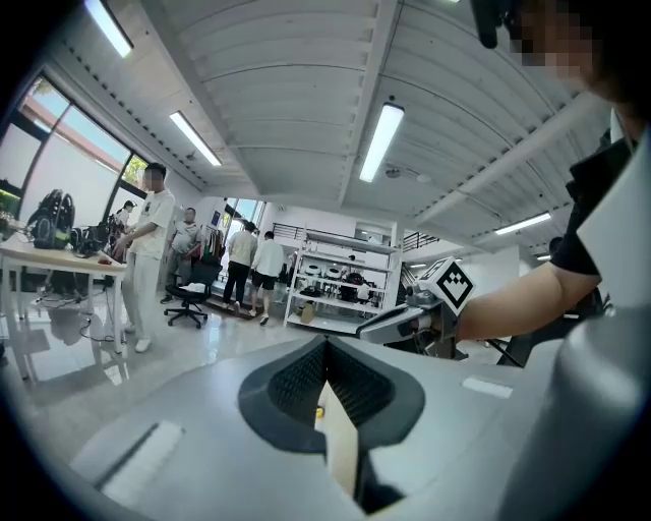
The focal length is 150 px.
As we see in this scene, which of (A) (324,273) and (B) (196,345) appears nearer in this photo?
(B) (196,345)

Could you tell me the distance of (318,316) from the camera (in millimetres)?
3245

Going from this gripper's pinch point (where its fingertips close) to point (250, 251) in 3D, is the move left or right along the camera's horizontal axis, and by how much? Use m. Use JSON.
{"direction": "left", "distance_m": 1.362}

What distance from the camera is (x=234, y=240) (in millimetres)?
2539

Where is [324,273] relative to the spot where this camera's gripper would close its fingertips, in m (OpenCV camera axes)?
(-0.020, 0.219, 2.959)

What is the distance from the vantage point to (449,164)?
1.675 meters

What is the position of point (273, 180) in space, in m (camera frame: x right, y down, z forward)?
(-1.148, -1.735, 3.057)

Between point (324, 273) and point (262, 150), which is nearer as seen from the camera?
point (262, 150)

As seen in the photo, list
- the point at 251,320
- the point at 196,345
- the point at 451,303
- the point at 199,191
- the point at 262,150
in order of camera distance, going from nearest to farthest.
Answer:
the point at 451,303 < the point at 196,345 < the point at 262,150 < the point at 251,320 < the point at 199,191

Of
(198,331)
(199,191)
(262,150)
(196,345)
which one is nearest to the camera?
(196,345)

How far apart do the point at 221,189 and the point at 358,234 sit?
4717mm

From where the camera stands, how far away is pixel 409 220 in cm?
349.9

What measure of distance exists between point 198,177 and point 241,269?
3.107 meters

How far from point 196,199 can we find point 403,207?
5370 millimetres

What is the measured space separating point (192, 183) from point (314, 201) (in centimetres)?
332.8

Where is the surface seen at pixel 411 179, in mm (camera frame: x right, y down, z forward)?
(1482, -1386, 2281)

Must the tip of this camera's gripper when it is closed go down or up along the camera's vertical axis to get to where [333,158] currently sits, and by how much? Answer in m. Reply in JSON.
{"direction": "up", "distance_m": 1.670}

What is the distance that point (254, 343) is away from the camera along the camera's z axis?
1.841 metres

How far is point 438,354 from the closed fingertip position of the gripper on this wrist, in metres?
0.236

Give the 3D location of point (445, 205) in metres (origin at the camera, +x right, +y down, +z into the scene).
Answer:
(2.280, -1.046, 2.415)

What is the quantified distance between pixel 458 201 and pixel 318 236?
2768mm

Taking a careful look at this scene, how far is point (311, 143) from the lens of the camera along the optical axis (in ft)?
6.422

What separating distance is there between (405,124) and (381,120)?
56.7 cm

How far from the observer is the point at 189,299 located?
64.77 inches

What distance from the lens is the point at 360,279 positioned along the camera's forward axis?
2971 millimetres

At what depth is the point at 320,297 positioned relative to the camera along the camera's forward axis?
2.927 metres
